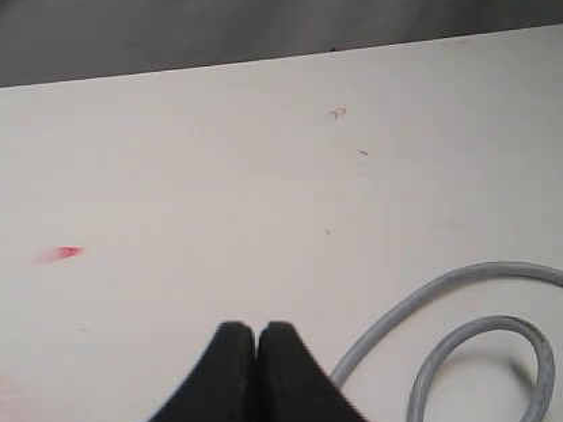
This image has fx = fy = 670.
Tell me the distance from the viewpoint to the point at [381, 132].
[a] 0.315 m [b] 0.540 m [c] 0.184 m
[b]

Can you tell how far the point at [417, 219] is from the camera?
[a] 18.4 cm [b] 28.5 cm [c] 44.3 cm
[c]

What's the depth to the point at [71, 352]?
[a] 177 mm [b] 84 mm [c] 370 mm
[c]

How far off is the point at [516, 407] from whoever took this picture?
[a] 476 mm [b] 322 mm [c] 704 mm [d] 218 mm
[b]

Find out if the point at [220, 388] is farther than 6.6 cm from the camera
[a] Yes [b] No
[a]

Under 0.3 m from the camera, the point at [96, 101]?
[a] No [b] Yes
[a]

